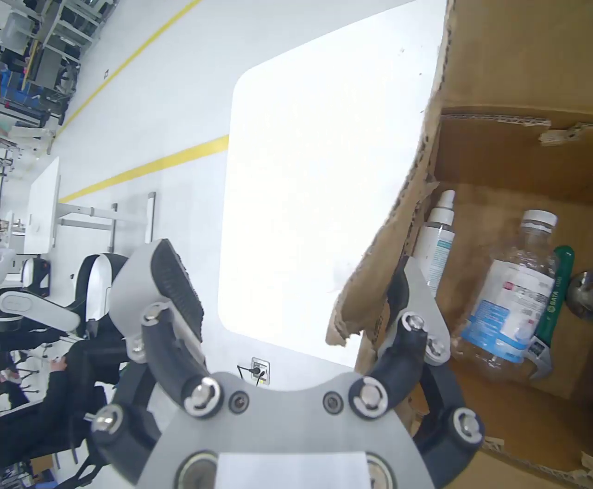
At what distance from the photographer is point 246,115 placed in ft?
1.610

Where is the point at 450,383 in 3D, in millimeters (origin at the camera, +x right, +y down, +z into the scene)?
(55, 47, 72)

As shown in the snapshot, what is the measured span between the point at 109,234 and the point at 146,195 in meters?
0.747

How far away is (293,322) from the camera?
401mm

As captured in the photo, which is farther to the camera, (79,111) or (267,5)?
(79,111)

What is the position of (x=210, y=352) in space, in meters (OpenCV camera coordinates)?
(-0.486, 0.654, 1.353)

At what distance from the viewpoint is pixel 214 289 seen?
137.5 centimetres

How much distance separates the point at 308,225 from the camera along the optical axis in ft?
1.302

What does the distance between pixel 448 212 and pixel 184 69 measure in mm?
2265

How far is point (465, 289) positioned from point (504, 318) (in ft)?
0.198

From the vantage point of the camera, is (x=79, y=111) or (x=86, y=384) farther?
(x=79, y=111)

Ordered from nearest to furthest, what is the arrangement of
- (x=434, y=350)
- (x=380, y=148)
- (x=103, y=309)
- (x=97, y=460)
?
(x=434, y=350) → (x=380, y=148) → (x=97, y=460) → (x=103, y=309)

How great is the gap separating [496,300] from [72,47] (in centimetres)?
594.9

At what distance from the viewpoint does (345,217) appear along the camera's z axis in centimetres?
36.3

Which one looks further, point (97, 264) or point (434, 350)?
point (97, 264)

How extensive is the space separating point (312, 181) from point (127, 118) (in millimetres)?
2742

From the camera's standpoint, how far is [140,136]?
1995mm

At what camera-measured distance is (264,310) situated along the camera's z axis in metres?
0.435

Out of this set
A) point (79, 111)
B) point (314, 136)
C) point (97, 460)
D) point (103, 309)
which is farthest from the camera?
point (79, 111)

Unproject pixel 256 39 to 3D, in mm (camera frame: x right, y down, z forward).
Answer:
(-205, -1314, 1335)

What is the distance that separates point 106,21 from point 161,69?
100.21 inches

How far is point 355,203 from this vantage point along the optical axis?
0.356m

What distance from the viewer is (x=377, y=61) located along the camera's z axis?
1.143ft
